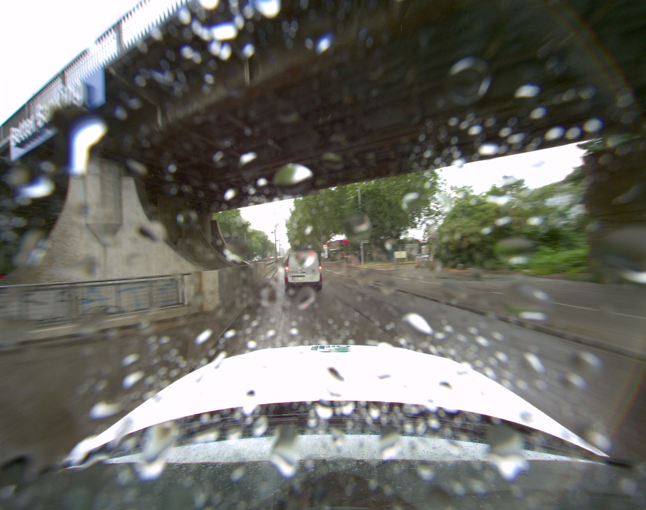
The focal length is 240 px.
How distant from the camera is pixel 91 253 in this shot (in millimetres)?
7810

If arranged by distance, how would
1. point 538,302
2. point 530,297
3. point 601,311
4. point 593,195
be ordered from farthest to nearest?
point 593,195 → point 530,297 → point 538,302 → point 601,311

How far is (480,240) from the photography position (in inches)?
617

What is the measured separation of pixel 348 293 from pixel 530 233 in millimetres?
13205

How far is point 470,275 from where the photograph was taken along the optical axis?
13.7 m

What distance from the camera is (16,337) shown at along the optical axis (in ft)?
13.6

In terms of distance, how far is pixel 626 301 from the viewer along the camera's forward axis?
595 centimetres

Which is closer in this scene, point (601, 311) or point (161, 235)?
point (601, 311)

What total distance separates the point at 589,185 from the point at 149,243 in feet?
51.7

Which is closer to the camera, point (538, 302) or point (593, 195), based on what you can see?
point (538, 302)

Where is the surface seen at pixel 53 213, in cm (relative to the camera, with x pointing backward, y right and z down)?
(-1757, -1991, -289)

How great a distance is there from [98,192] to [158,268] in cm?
289

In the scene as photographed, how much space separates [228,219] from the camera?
59730 millimetres

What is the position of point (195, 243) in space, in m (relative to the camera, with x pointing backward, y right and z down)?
(-12.48, -6.83, -0.49)

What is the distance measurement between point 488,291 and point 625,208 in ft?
16.4

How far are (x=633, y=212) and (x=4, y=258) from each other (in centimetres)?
3019

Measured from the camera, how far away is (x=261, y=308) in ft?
24.2

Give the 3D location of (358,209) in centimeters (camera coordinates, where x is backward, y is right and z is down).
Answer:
(-3179, 409, -573)

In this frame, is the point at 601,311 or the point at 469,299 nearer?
the point at 601,311

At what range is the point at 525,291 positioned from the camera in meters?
7.96

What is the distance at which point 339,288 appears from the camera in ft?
37.1

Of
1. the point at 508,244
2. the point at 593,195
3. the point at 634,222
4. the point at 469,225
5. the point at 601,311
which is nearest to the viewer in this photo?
the point at 601,311

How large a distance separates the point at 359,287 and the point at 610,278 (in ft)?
29.6
